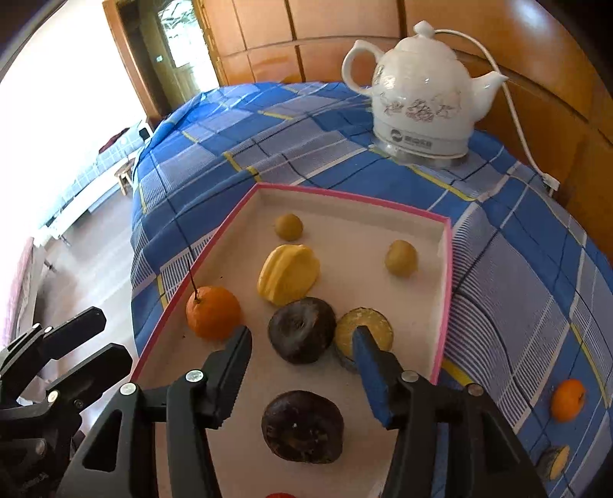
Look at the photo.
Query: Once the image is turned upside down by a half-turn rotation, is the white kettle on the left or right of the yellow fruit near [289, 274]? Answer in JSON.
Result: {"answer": "left"}
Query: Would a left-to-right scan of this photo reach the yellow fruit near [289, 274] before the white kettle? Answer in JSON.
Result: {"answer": "yes"}
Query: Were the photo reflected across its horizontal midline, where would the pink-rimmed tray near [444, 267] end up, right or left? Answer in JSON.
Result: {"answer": "right"}
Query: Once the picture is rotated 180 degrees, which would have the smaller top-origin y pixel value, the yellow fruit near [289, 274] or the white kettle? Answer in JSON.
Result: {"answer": "the yellow fruit"}
